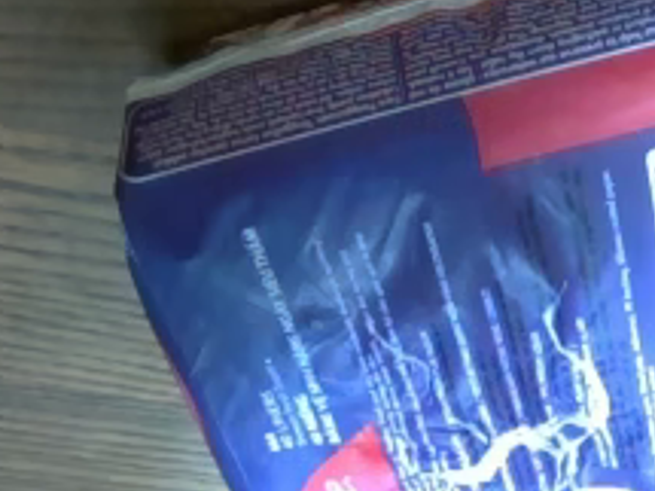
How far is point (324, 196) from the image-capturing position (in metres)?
0.162

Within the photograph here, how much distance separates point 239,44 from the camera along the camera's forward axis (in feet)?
0.642

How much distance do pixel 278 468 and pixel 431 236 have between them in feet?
0.199

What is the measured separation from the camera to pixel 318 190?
0.531 feet

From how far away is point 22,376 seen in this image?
25.9 cm

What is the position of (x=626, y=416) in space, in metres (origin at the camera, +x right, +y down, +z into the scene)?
(0.055, 0.032, 0.182)

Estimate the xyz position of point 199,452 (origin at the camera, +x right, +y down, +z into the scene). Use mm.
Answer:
(-33, 55, 269)

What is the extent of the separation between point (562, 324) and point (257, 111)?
0.064 m

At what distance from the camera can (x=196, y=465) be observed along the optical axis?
272 mm

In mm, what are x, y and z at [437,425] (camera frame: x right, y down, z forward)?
(21, 33, 184)

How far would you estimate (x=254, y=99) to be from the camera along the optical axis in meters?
0.170

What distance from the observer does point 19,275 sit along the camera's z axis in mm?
243

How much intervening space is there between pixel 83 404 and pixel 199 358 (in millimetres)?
93

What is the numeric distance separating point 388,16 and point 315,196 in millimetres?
38

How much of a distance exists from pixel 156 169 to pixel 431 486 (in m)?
0.081

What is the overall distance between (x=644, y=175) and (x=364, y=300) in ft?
0.168

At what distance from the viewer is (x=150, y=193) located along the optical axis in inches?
6.58

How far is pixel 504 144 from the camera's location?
156 millimetres
